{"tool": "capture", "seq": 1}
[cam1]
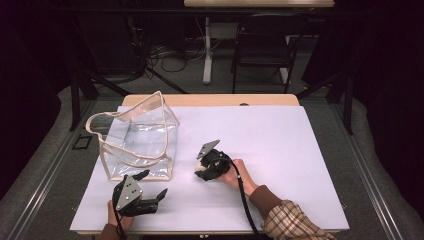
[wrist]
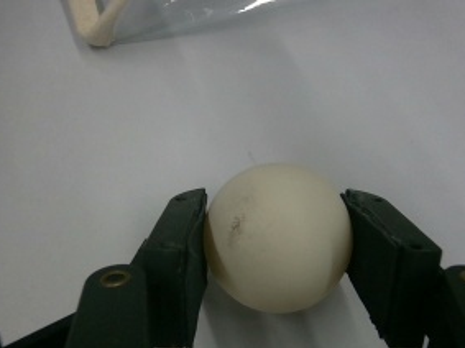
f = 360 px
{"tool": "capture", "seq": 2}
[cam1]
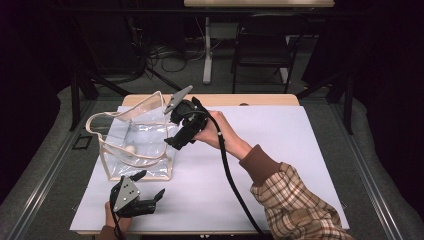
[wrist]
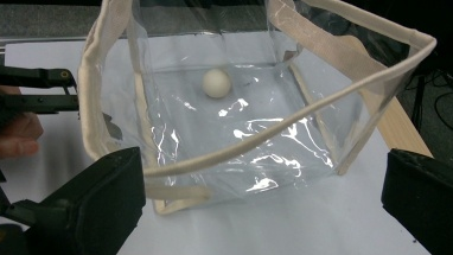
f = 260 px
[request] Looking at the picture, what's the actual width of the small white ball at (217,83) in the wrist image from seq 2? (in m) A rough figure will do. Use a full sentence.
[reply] The estimated width of the small white ball at (217,83) in the wrist image from seq 2 is 0.04 m.
